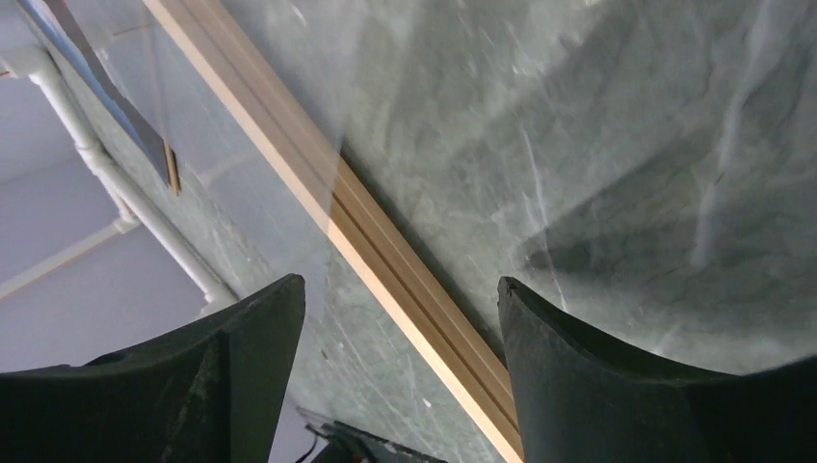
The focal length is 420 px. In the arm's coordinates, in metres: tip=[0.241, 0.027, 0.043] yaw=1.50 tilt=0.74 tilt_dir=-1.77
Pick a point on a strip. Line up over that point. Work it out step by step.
Strip: pixel (424, 313)
Spot straight below the gripper: (459, 231)
Offset right in the image ≈ -0.005 m
Offset up in the image ≈ -0.044 m
Image right, in the arm's axes = (cos(yaw), sin(yaw)) = (cos(1.50), sin(1.50)) = (0.071, 0.997)
Image up, in the arm's axes = (-sin(yaw), cos(yaw)) = (-0.997, 0.071)
Move = offset right × image right + offset up × image up = -0.005 × (0.071, 0.997) + (-0.044) × (-0.997, 0.071) = (0.044, -0.008) m
Goal = tip + move = (0.241, 0.027) + (0.044, -0.008) = (0.285, 0.019) m
Length of the move = √(0.044² + (-0.008)²) = 0.045 m
Lined up before the move (within 0.02 m)? 0.045 ≥ 0.02, so no
